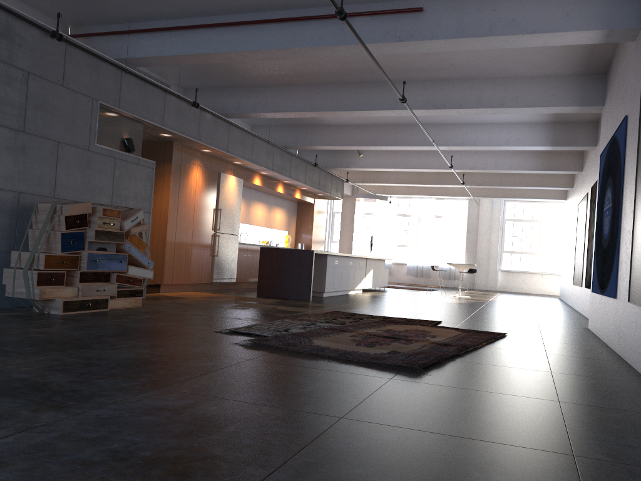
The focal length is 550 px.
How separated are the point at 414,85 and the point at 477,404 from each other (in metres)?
7.29

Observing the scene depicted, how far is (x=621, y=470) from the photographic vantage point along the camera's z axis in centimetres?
234

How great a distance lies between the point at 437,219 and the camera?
2373 centimetres

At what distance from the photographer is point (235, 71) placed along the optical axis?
31.8ft

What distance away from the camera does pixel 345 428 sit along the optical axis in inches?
105

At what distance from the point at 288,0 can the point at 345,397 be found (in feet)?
17.8

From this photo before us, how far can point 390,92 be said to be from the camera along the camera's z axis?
31.7 feet

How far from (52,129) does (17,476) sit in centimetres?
595

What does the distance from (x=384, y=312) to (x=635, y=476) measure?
678 cm

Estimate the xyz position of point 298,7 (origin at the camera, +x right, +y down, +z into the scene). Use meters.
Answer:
(-0.58, -3.11, 7.05)

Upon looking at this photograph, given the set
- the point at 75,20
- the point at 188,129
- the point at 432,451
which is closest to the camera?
the point at 432,451

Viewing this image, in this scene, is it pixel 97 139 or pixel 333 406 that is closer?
pixel 333 406

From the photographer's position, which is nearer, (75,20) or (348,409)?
(348,409)

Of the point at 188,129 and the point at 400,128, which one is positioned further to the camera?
the point at 400,128

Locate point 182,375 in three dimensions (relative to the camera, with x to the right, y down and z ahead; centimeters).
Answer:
(-103, 78, 354)

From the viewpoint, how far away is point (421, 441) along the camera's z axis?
2.54 m

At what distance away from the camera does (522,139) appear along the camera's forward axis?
11.7 m

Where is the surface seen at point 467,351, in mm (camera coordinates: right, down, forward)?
(1202, 965, 5405)

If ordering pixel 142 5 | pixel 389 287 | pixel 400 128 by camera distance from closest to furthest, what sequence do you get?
pixel 142 5, pixel 400 128, pixel 389 287

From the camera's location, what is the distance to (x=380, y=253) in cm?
2431

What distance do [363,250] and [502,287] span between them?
6185mm

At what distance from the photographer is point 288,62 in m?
9.04

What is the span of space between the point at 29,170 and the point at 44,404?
186 inches
